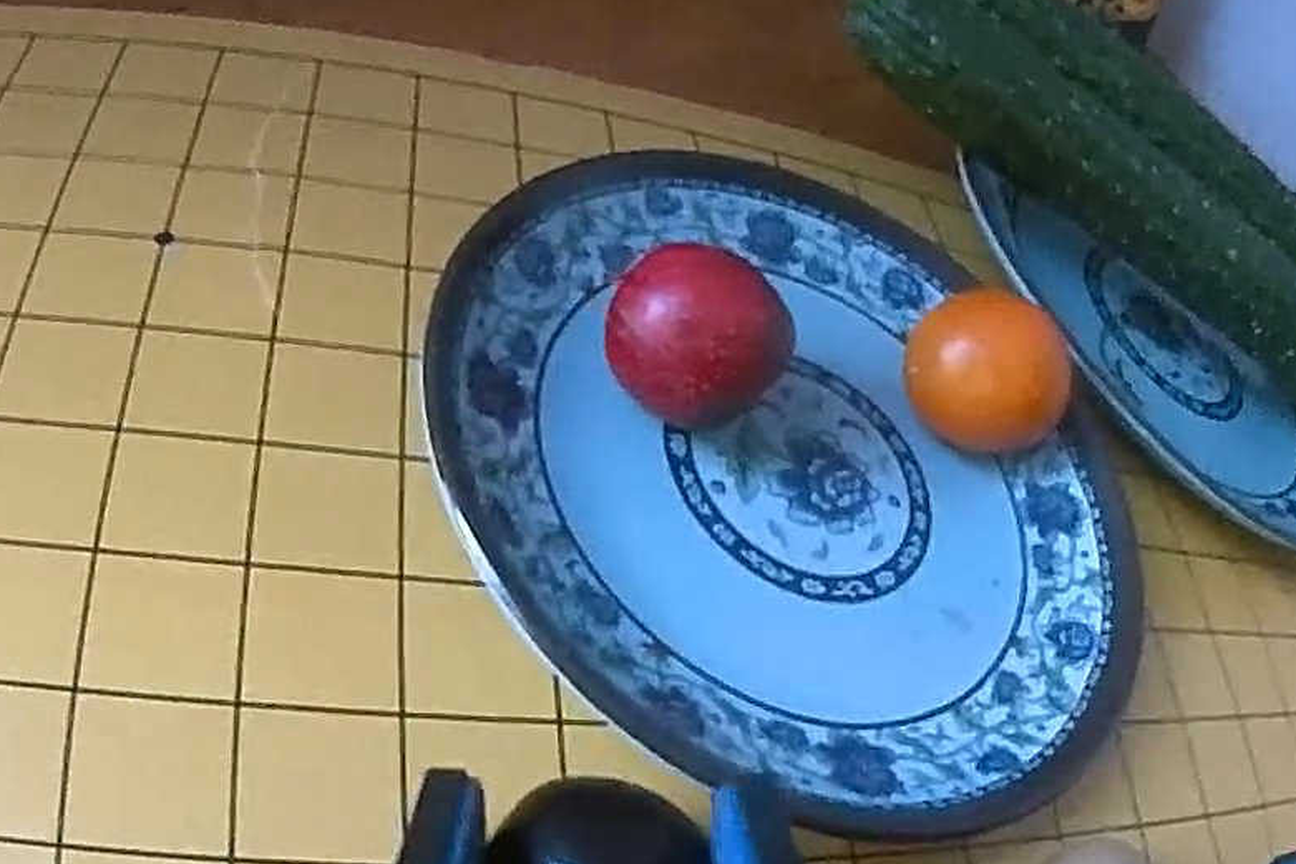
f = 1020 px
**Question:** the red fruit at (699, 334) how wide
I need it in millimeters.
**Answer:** The red fruit at (699, 334): about 31 mm.

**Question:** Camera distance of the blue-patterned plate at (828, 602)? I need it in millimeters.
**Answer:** Depth: 175 mm.

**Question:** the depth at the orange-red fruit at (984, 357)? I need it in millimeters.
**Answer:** Somewhere near 188 mm.

